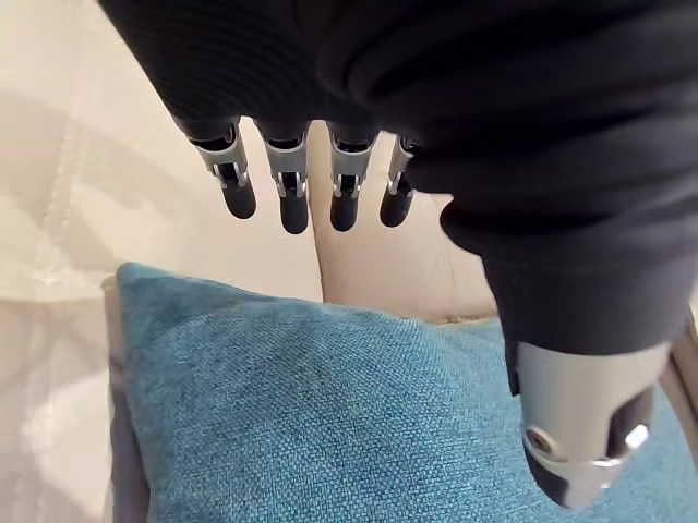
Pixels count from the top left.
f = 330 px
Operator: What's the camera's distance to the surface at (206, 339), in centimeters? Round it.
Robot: 16 centimeters from the camera.
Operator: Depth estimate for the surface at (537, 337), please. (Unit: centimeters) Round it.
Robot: Somewhere near 6 centimeters.
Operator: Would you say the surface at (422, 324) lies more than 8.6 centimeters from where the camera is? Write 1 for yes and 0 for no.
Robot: 1
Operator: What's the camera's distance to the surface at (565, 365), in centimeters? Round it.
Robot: Maybe 6 centimeters.
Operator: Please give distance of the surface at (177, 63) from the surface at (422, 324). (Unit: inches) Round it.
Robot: 6 inches
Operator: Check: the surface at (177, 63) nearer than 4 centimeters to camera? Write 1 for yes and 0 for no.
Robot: 0
